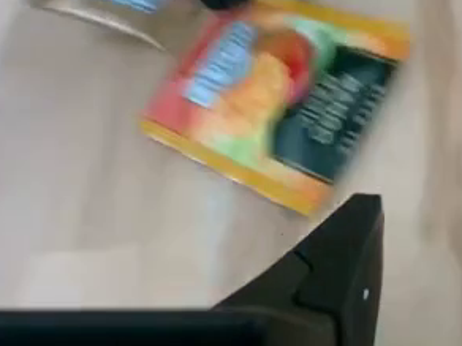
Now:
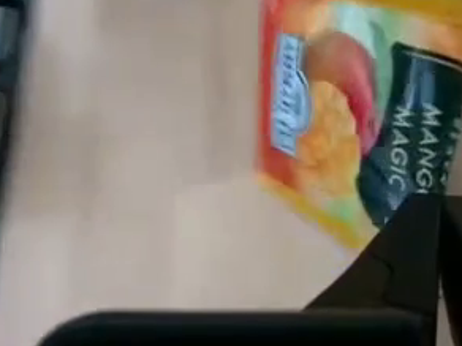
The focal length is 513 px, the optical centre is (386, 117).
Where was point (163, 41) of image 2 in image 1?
[62, 94]
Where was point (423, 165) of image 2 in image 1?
moved
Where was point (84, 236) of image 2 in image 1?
out of view
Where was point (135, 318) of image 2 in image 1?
on the gripper
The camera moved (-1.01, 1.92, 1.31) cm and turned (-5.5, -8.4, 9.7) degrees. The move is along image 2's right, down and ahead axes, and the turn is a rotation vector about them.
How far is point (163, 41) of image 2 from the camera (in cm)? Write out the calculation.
Same point in image 1: (62, 94)
Lens distortion: small
Corrected for the turn = (62, 94) rotated by (5.5, 8.4, -9.7) degrees = (154, 93)
Parallax in y = 93 - 41 = 52 px
Pixels from centre = 93 - 117 = -24 px
Depth = (focal length × move down - pixels from centre × move ahead) / parallax = (513 × 1.92 - (-24) × 1.31) / 52 = (984.96 - (-31.44)) / 52 = 1016.4 / 52 = 19.5 cm
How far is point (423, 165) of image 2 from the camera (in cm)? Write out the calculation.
Same point in image 1: it moved, so can't triangulate
Depth by eye ≈ 10.7 cm
